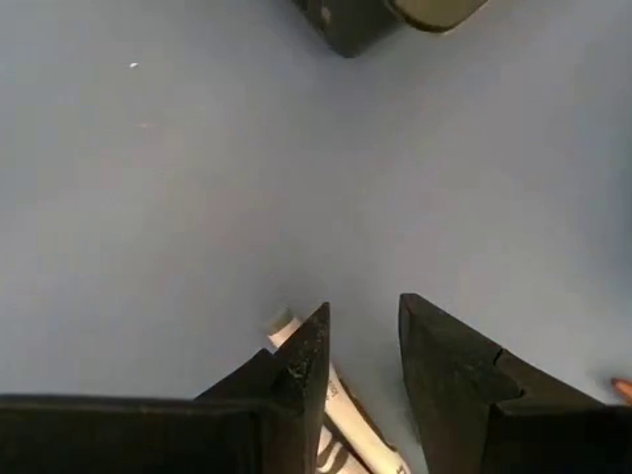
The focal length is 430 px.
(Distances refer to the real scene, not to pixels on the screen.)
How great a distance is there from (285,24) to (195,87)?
3.0cm

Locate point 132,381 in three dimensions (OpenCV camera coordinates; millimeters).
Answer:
(-47, 37, 107)

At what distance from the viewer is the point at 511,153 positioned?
13.0 centimetres

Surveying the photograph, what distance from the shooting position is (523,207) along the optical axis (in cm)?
13.0

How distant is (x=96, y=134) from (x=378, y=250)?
0.261 feet

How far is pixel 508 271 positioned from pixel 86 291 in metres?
0.118

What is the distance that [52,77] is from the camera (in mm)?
104

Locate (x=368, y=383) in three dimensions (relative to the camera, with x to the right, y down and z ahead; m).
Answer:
(0.015, 0.041, 0.119)

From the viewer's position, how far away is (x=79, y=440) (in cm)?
3.6

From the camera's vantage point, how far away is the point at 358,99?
12.0 cm

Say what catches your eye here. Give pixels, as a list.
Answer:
- white crayon (281, 327)

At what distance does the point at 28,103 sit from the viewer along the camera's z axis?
0.103 meters

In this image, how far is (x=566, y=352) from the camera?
0.133 meters

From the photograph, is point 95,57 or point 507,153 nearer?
point 95,57

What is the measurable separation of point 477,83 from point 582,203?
51 mm

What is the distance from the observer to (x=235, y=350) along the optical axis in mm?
112

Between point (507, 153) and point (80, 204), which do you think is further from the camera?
point (507, 153)

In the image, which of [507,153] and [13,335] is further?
[507,153]
